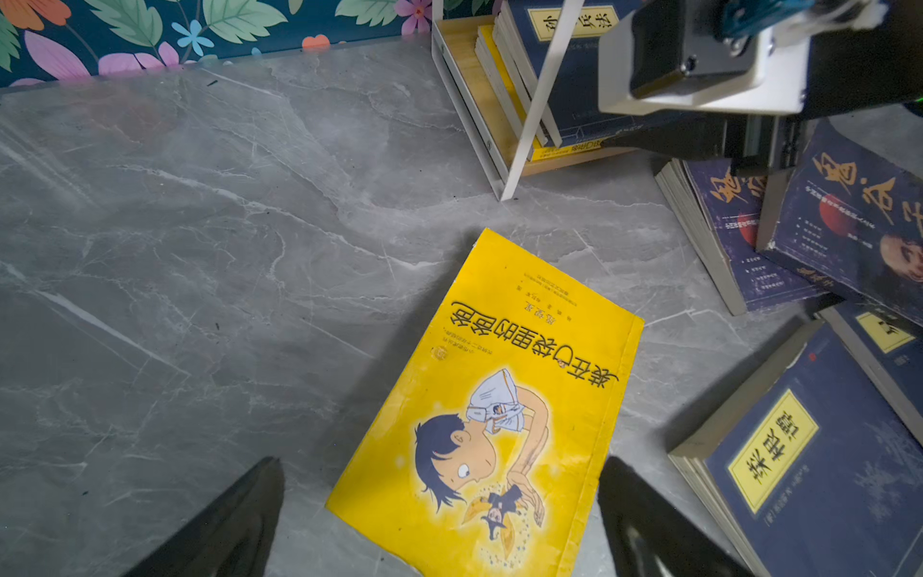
Output the position of the yellow label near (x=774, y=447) relative to the camera: x, y, z in inches, axes x right, y down, z forward. Answer: (8.9, 3.9, 8.6)
